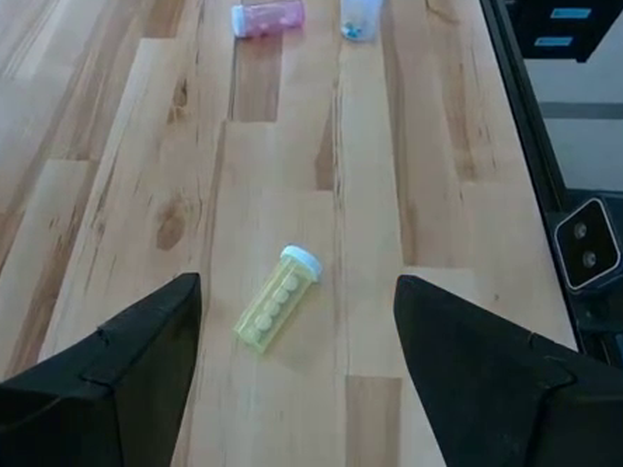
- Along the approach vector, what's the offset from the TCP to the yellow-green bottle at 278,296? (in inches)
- 6.0 in
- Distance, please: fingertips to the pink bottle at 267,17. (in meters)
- 0.353 m
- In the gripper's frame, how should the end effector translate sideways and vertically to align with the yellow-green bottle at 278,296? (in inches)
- left 0.1 in; down 3.4 in
